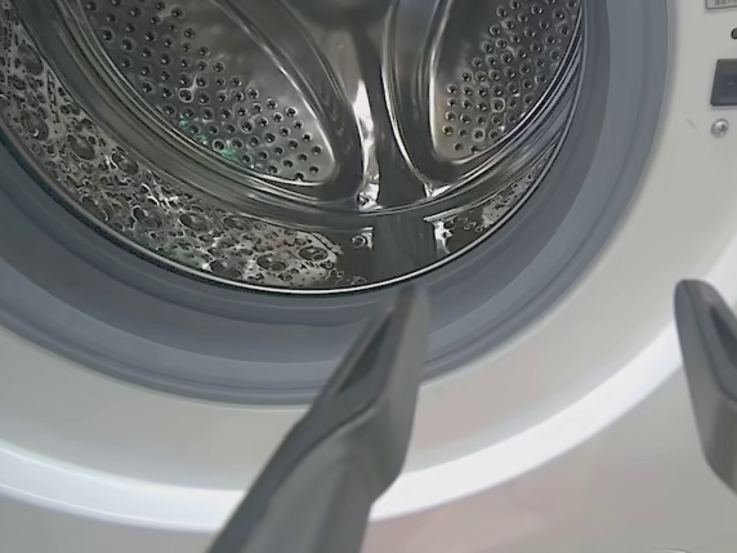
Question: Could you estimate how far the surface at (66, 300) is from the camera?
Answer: 12.0 inches or so.

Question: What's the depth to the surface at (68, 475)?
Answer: It's roughly 13.6 inches from the lens.

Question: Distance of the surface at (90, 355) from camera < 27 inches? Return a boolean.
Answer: True

